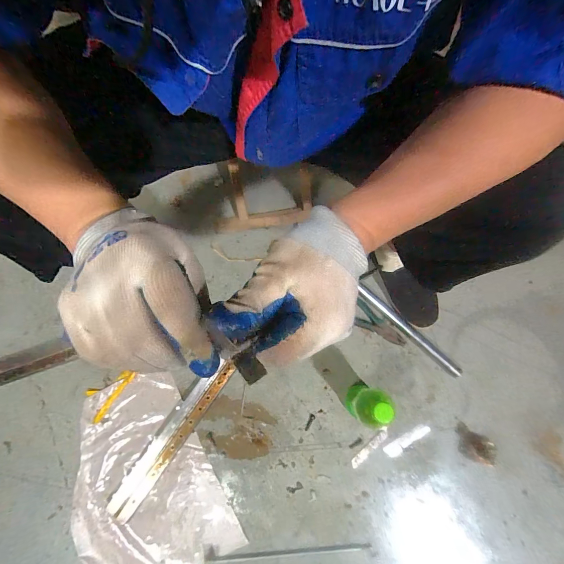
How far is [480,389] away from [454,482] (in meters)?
0.197

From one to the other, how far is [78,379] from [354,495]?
25.63 inches

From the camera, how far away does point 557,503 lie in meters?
0.638

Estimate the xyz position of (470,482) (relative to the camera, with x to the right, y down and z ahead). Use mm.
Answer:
(384, 410, 648)

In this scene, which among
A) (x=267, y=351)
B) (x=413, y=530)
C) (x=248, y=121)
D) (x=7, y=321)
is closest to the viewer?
(x=267, y=351)

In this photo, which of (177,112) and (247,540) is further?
(247,540)

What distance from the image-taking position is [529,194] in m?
0.351

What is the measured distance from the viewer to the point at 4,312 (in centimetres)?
79.0

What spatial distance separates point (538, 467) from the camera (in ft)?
2.143

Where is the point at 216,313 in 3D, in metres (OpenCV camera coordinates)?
(-0.040, 0.019, 0.197)

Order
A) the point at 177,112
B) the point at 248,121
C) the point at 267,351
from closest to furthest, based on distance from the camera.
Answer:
the point at 267,351, the point at 177,112, the point at 248,121

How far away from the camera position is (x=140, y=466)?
2.192 feet

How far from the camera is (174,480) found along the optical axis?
2.200ft

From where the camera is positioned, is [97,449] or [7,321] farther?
[7,321]

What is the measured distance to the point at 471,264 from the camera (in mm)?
426

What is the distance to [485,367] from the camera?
695 mm

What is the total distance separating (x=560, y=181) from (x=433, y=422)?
1.781 feet

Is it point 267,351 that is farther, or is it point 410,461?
point 410,461

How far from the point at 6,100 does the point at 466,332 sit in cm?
81.0

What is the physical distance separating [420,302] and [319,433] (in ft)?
1.215

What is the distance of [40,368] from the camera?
28.96 inches

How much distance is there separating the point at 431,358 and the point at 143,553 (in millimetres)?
716

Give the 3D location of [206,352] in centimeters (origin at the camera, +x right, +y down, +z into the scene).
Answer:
(-4.7, 4.5, 20.4)
